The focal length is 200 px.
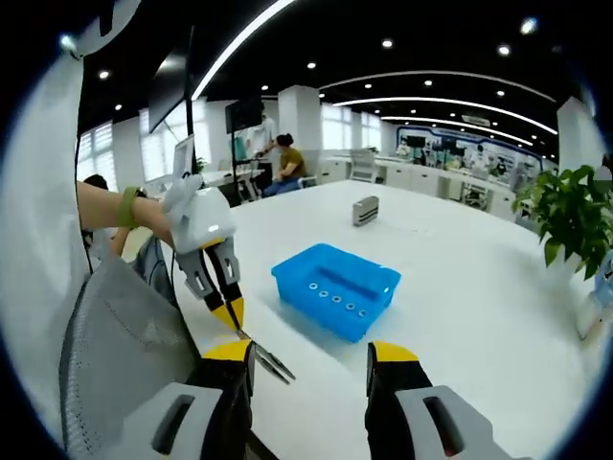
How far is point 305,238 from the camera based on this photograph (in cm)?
52.4

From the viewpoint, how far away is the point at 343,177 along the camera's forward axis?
3155 mm

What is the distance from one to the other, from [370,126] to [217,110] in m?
4.487

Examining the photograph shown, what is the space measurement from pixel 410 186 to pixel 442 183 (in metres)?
0.539

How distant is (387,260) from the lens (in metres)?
0.411

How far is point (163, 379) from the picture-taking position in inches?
5.55

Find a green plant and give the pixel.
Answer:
[575,211]

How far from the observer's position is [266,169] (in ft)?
7.867

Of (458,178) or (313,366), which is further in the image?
(458,178)

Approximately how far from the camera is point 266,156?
225.9 cm

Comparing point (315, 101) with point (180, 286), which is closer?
point (180, 286)

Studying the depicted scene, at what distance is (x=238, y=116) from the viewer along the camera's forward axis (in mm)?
1668

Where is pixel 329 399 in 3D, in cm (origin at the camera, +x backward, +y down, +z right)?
(-17.1, 16.7, 2.1)

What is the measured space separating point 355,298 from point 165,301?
0.323 m

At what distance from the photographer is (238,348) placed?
8.9cm

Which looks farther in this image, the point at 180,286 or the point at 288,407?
the point at 180,286

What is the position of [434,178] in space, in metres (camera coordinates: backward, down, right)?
(-2.096, -0.826, 1.569)

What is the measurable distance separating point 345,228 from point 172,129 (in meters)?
4.279
